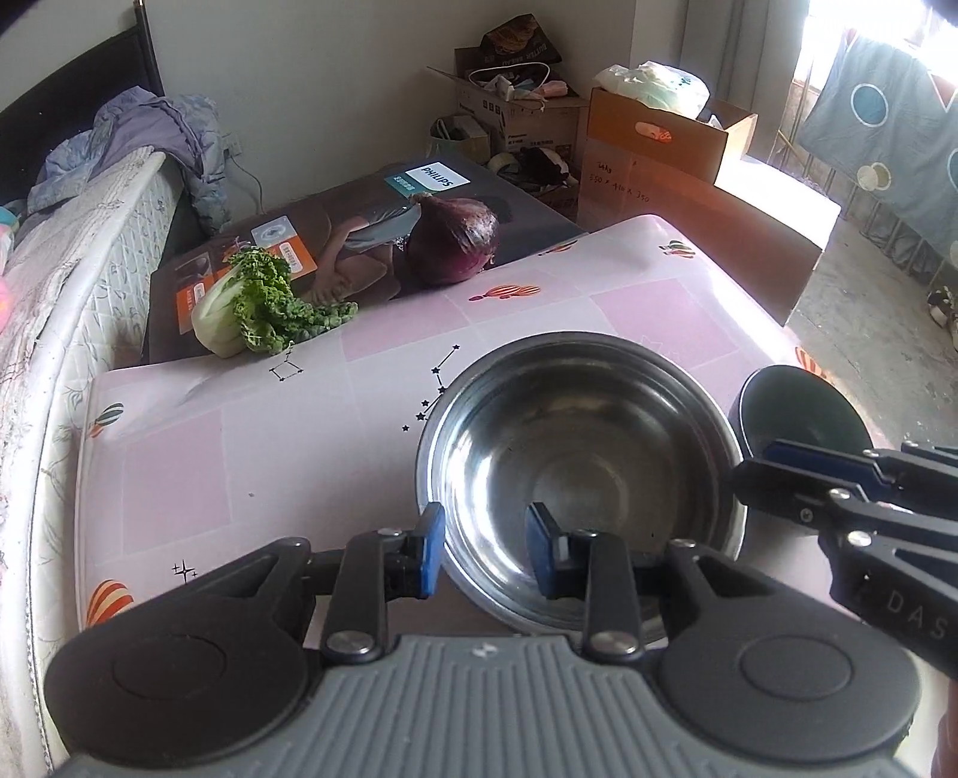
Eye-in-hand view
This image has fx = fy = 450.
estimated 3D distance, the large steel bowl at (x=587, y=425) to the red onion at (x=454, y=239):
238 mm.
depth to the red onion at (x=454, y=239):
398 mm.
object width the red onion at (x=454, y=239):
86 mm.
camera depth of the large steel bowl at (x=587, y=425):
255 mm.
